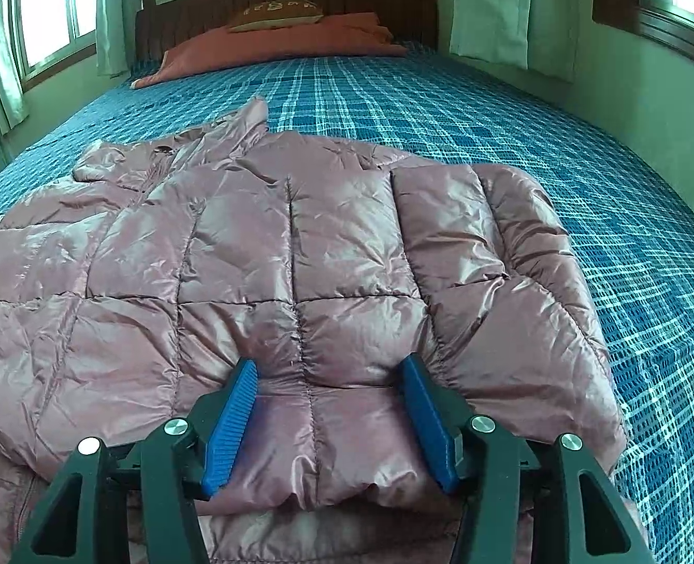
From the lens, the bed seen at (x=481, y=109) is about 40.6 cm away.
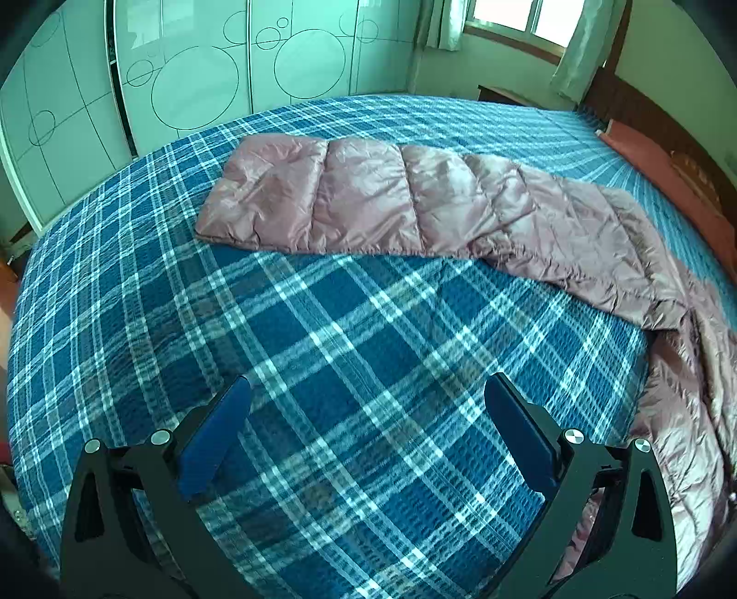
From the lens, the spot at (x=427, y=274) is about 15.7 cm away.
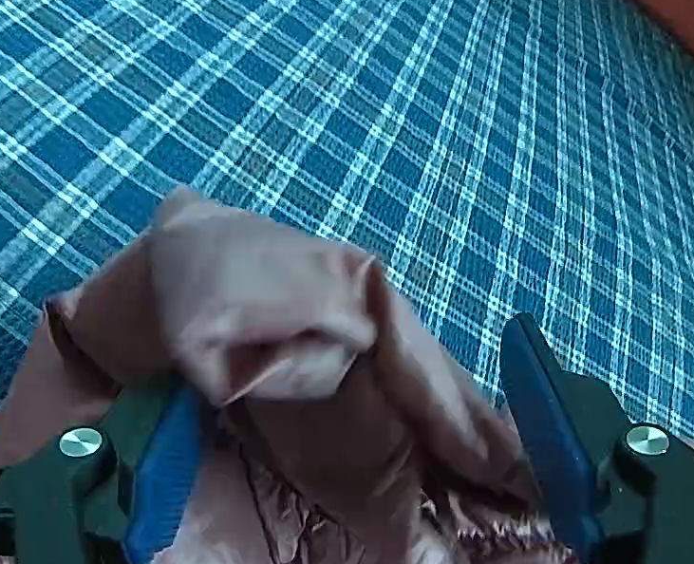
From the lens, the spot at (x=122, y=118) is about 24.1 cm away.
